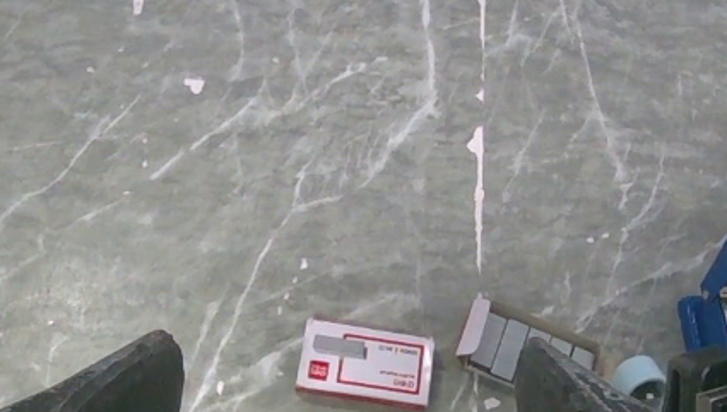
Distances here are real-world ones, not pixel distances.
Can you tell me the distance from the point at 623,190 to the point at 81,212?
1.072 ft

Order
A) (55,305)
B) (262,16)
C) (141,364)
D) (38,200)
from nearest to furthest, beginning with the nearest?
(141,364), (55,305), (38,200), (262,16)

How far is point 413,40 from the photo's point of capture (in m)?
0.501

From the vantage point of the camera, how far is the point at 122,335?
15.27 inches

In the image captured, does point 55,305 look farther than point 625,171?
No

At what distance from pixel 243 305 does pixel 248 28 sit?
0.190 meters

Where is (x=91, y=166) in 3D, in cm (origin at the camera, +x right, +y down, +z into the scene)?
(-15.7, -2.2, 43.2)

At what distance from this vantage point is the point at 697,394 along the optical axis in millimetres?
248

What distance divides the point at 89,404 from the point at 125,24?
41.8 centimetres

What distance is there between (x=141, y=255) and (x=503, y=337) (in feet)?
0.676

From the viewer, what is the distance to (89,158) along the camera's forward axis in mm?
434

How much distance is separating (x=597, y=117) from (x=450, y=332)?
18.5cm

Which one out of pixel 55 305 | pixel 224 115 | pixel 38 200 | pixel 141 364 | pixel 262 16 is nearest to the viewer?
pixel 141 364

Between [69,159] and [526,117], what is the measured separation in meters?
0.282

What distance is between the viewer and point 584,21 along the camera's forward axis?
0.525 meters

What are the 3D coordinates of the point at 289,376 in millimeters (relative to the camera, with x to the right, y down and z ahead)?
(-39, 91, 388)

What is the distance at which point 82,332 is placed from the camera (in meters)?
0.386

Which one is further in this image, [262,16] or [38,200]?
[262,16]

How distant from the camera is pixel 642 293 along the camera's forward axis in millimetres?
434

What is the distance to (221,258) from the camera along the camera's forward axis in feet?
1.360

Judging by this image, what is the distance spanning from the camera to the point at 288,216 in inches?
16.97

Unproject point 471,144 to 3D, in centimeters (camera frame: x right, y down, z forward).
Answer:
(6.8, -3.8, 46.8)

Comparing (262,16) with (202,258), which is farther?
(262,16)
